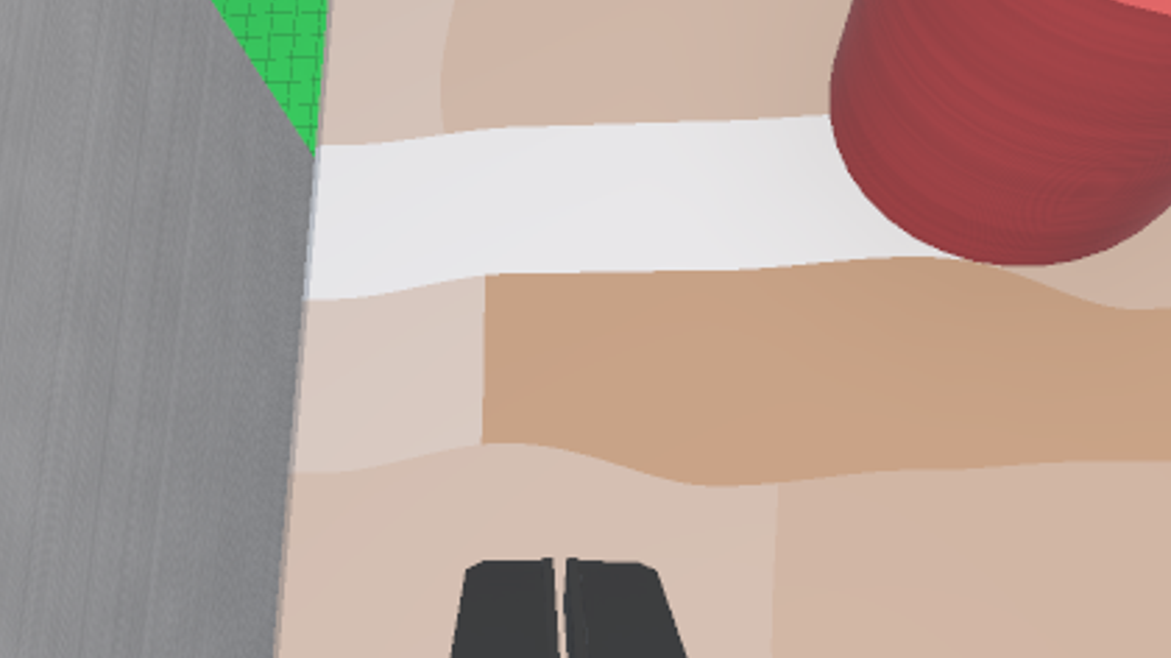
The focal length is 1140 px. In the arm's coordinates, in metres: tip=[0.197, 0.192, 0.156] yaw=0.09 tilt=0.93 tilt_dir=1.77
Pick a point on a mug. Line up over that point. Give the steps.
Mug: pixel (1077, 65)
Going straight down, the gripper lands at: (610, 629)
Error right in the image ~ 0.070 m
Error up in the image ~ 0.076 m
Image right, in the arm's axes = (cos(yaw), sin(yaw)) = (cos(0.09), sin(0.09)) = (0.996, 0.090)
Image up, in the arm's axes = (-sin(yaw), cos(yaw)) = (-0.090, 0.996)
Move = error right * image right + error up * image up = 0.070 * (0.996, 0.090) + 0.076 * (-0.090, 0.996) = (0.063, 0.082) m
Goal = tip + move = (0.197, 0.192) + (0.063, 0.082) = (0.260, 0.274) m
Length of the move = sqrt(0.063**2 + 0.082**2) = 0.103 m
Lined up already (within 0.02 m)? 0.103 >= 0.02, so no
